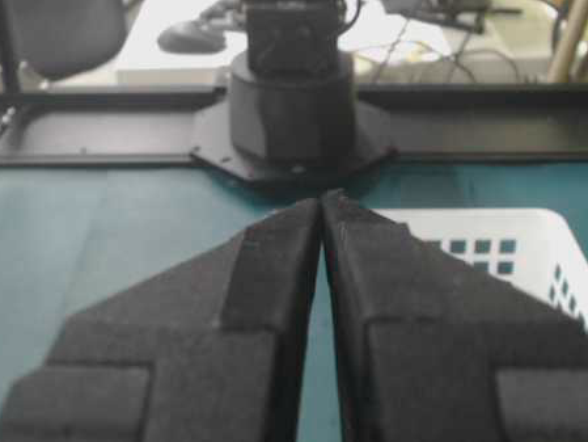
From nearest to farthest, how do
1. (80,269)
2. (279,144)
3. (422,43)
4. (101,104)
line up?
1. (80,269)
2. (279,144)
3. (101,104)
4. (422,43)

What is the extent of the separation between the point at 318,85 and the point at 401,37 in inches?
28.79

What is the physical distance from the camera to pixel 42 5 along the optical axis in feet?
6.216

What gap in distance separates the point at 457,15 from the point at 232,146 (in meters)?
0.901

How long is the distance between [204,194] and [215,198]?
0.013 meters

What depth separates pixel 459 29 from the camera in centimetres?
150.5

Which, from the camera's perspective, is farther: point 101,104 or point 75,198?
point 101,104

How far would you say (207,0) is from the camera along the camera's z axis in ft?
5.199

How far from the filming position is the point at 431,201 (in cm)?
76.0

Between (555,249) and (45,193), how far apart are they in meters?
0.449

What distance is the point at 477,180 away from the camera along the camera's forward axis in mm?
792

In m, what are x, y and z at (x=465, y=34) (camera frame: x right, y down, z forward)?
(0.299, -0.324, 1.478)

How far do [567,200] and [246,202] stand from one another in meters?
0.287

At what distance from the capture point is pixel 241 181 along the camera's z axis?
761 millimetres

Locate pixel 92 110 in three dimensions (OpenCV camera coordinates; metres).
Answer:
(-0.216, -0.118, 0.910)

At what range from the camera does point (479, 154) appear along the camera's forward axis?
833 millimetres

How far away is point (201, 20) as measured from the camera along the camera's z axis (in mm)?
1486

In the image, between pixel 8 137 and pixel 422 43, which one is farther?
pixel 422 43

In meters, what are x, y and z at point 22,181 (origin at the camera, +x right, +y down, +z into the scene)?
(-0.248, -0.036, 0.777)

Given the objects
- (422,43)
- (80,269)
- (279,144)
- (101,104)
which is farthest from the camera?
(422,43)

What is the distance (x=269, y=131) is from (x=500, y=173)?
226 millimetres

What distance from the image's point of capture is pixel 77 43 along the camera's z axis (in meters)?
1.705

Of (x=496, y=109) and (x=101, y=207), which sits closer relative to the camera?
(x=101, y=207)
